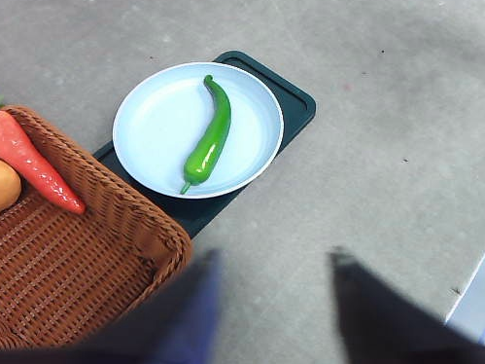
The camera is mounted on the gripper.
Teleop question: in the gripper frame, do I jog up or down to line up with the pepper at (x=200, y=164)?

For pointing at the pepper at (x=200, y=164), the required vertical shift in the gripper's frame is down.

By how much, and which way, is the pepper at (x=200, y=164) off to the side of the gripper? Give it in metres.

Something like 0.084 m to the left.

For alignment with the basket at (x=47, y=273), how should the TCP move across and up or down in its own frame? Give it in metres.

You'd move 0.227 m to the left and 0.177 m down.

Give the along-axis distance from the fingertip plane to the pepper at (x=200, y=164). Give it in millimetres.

The pepper at (x=200, y=164): 353 mm.

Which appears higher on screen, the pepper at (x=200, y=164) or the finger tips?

In the camera image, the pepper at (x=200, y=164) appears higher than the finger tips.

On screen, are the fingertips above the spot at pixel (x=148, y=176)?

No.

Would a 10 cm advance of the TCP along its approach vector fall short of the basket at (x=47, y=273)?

yes

